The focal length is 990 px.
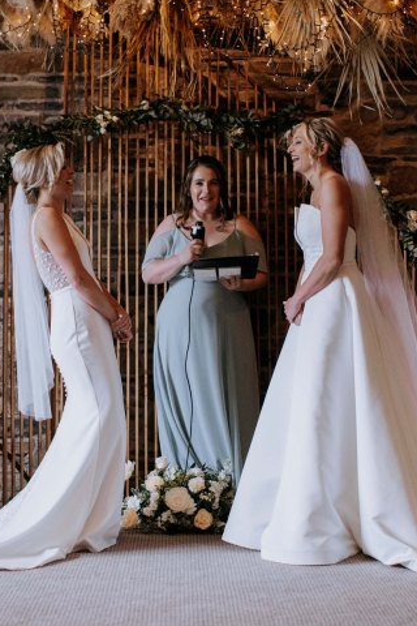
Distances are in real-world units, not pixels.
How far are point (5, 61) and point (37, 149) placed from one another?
1617 millimetres

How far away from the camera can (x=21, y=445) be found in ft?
18.2

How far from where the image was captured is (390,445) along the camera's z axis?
431cm

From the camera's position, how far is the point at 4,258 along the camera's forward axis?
5644 mm

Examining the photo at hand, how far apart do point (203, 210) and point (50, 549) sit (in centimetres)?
208

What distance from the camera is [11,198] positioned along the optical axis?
227 inches

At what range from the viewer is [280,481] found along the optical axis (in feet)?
14.9

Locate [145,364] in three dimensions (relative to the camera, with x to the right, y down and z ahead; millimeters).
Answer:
(-360, 293, 5628)

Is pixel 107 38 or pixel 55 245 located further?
pixel 107 38

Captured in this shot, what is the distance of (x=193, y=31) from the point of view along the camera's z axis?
5604 mm

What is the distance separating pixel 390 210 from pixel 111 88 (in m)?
1.74

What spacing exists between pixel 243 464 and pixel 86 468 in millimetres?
1095

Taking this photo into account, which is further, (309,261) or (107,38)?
(107,38)

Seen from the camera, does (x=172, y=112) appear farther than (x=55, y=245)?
Yes

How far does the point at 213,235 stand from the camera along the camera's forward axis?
5.44 m

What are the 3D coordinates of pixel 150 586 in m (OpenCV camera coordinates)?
(-0.22, 1.06, 3.83)

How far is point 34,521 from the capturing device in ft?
14.2

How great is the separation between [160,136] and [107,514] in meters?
2.37

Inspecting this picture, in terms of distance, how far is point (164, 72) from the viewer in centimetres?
582

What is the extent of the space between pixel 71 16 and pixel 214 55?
2.89 feet

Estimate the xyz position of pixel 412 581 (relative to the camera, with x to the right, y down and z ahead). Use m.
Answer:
(0.80, 1.05, 3.90)
